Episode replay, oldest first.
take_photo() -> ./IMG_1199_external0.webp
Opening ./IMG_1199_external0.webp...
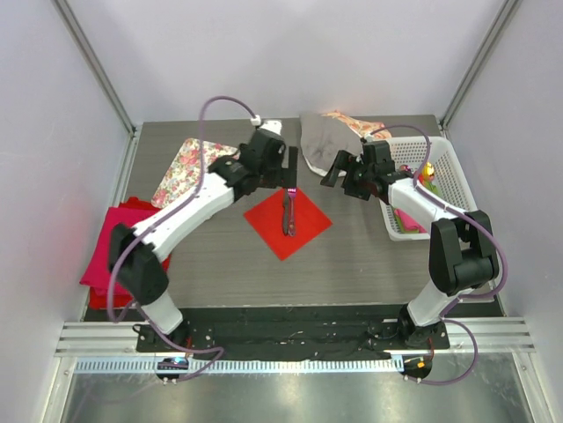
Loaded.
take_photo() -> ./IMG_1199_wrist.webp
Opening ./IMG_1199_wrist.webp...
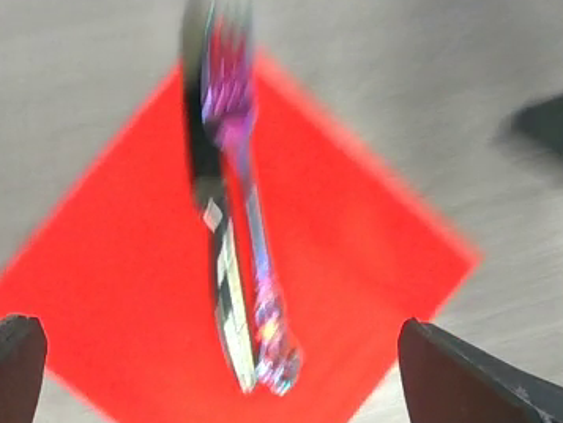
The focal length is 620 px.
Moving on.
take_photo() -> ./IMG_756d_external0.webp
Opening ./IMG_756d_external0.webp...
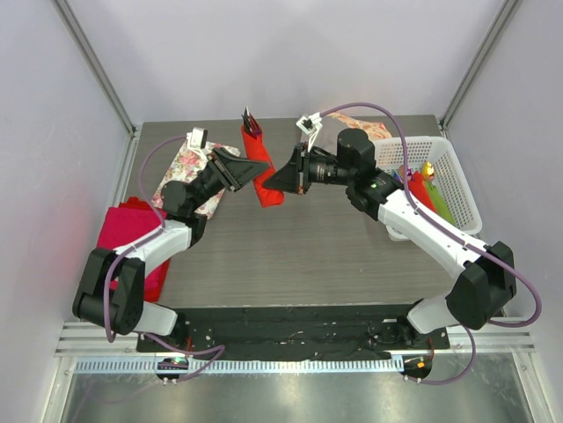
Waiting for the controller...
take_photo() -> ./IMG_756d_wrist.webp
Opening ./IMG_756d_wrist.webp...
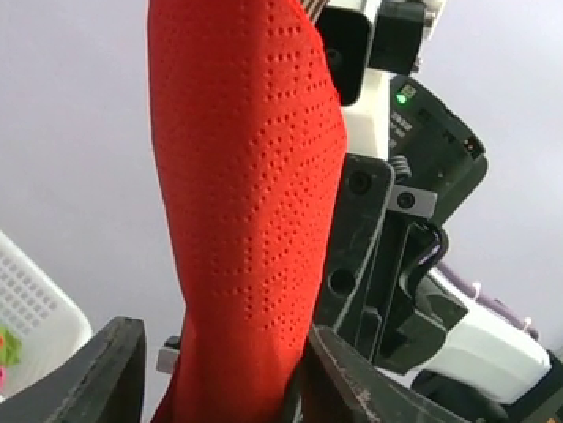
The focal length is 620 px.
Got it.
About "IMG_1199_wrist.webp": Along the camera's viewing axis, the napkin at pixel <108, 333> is 0.328 meters out.
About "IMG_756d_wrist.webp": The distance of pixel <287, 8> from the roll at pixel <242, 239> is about 0.034 meters.
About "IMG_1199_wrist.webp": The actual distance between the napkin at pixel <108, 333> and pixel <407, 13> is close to 0.249 meters.
